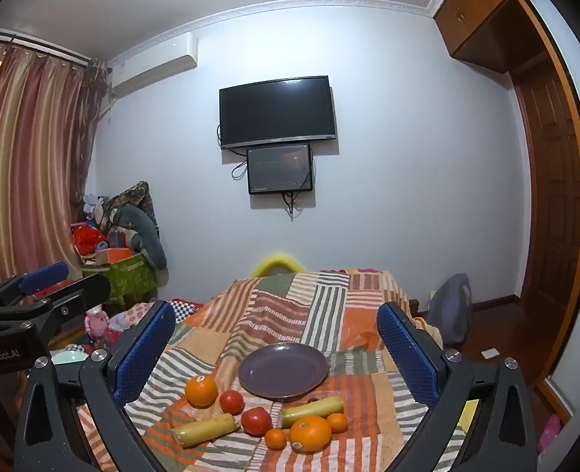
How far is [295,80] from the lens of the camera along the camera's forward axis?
51.79 inches

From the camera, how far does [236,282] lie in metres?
0.861

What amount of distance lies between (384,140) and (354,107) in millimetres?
290

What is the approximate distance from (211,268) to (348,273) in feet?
3.551

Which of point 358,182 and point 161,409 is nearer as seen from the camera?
point 161,409

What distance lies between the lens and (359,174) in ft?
4.719

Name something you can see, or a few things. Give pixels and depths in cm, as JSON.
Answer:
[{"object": "large orange", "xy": [201, 390], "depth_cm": 36.0}, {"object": "plate", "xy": [283, 370], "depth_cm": 47.1}, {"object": "patchwork striped cloth", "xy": [294, 303], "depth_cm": 73.5}, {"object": "small tangerine", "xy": [275, 438], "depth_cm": 26.1}]

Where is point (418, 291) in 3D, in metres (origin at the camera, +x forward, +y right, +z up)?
(1.519, 0.920, -0.390)

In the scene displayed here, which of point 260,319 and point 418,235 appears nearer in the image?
point 260,319

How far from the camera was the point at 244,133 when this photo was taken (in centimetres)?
139.9

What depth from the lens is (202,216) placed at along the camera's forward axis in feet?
5.211

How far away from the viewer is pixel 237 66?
1.390 metres

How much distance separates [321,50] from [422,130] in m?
0.887

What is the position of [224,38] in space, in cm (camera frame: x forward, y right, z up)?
(135.1, -47.8, 154.1)

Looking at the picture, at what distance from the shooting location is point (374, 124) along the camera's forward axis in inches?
54.05

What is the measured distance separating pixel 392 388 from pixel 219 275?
1.461 metres

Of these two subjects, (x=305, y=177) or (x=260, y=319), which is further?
(x=305, y=177)

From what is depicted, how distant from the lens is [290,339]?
1.973ft
